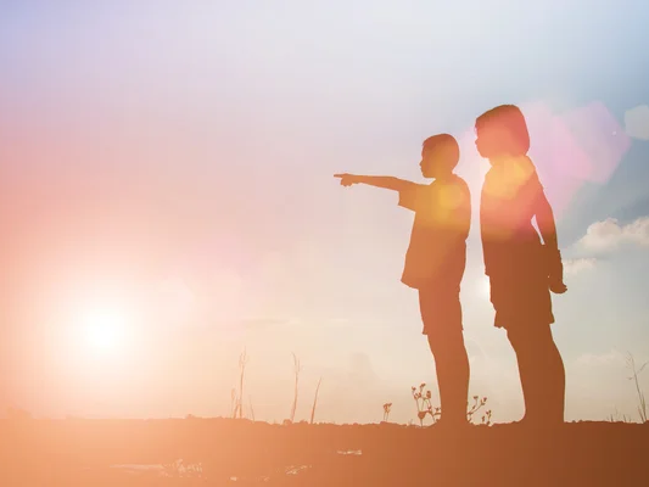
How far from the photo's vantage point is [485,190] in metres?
5.32

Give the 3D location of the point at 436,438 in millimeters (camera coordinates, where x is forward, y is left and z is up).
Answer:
(4381, -804, -1401)

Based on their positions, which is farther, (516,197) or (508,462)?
(516,197)

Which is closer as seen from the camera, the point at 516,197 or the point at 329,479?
the point at 329,479

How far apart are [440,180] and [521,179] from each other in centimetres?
88

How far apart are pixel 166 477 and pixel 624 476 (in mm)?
2824

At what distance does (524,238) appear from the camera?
16.6 feet

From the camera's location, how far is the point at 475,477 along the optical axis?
12.0 feet

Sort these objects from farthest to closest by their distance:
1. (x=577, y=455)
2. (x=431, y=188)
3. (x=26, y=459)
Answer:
(x=431, y=188) > (x=26, y=459) > (x=577, y=455)

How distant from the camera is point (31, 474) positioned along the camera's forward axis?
4.23 meters

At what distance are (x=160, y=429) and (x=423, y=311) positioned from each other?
8.56 feet

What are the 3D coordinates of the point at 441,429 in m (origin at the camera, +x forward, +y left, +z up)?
(4.83, -0.92, -1.47)

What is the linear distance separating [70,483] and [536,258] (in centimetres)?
380

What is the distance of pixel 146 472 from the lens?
413 centimetres

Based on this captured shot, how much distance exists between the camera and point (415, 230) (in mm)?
5853

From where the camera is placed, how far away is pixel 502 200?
522 cm

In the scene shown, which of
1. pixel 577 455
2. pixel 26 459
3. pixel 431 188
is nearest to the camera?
pixel 577 455

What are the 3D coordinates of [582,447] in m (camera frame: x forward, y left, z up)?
(3.94, -1.67, -1.32)

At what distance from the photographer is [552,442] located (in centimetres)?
407

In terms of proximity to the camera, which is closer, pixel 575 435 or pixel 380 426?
pixel 575 435

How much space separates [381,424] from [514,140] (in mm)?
2713

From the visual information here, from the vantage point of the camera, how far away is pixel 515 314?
4.95 m

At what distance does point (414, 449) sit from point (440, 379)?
1.24 m
